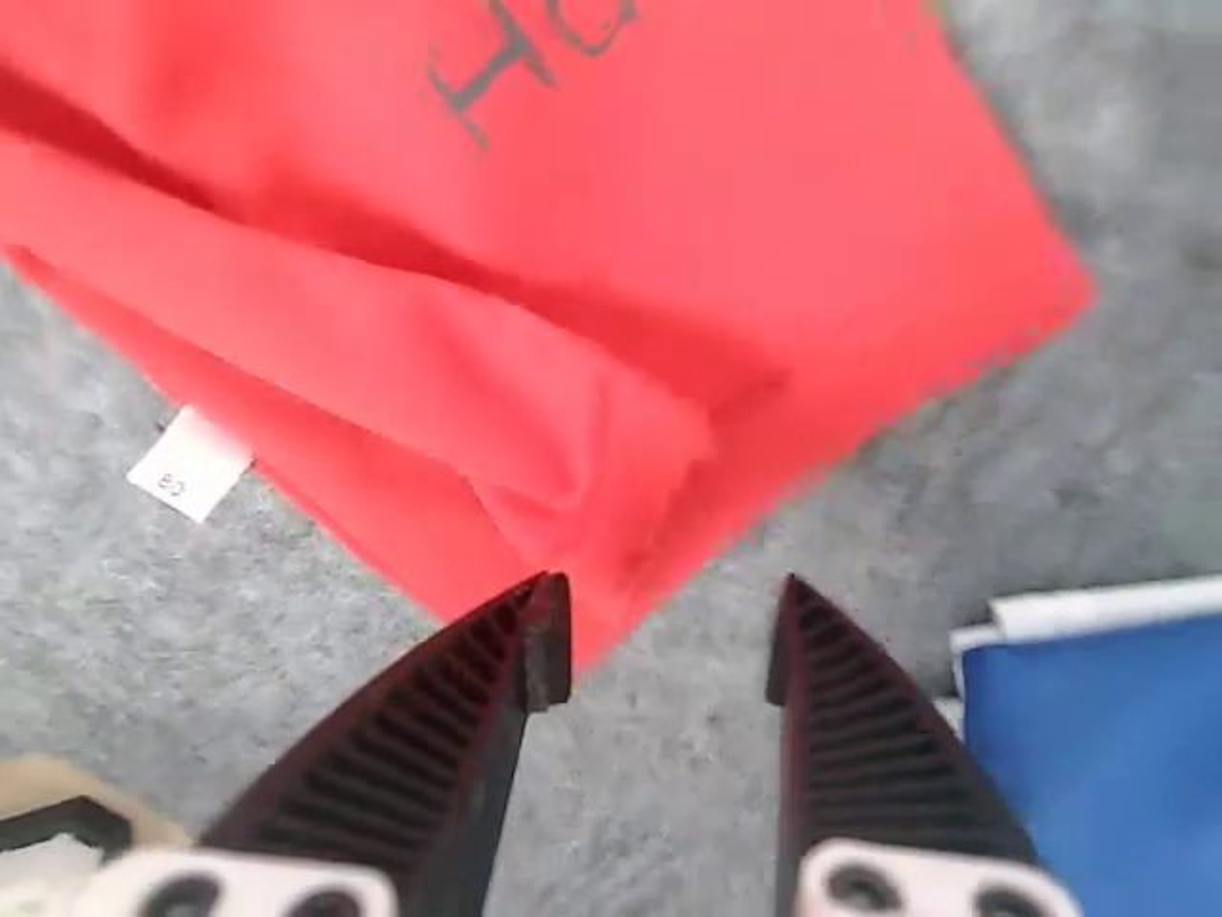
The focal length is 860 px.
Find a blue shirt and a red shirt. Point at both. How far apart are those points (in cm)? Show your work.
Blue shirt: pixel (1108, 746), depth: about 17.0 cm
Red shirt: pixel (573, 249), depth: about 15.6 cm
Offset across the image: about 14.1 cm
Depth offset = 17.0 - 15.6 = 1.4 cm
Straight-line distance = sqrt(offset across the image^2 + depth offset^2) = sqrt(14.1^2 + 1.4^2) = 14.2 cm
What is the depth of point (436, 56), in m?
0.143
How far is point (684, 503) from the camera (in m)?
0.175
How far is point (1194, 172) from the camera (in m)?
0.155
